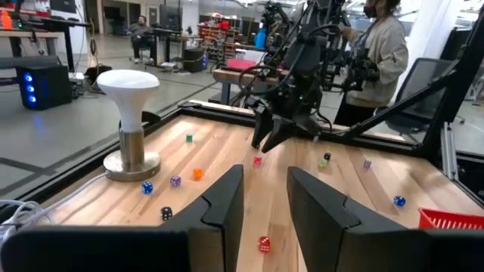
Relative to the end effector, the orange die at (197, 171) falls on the left.
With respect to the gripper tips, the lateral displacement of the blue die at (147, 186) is 160 millimetres to the left.
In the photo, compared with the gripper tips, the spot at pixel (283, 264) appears lower.
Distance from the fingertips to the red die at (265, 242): 234 millimetres.
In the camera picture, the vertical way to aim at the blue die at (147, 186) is down.
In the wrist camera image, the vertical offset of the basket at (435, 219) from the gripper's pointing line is 174 millimetres down.
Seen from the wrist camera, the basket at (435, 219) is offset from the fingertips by 266 millimetres to the right.
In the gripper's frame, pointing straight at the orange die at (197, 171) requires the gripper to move down.
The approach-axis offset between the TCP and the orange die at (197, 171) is 294 millimetres.
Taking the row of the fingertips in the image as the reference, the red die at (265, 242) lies below it.
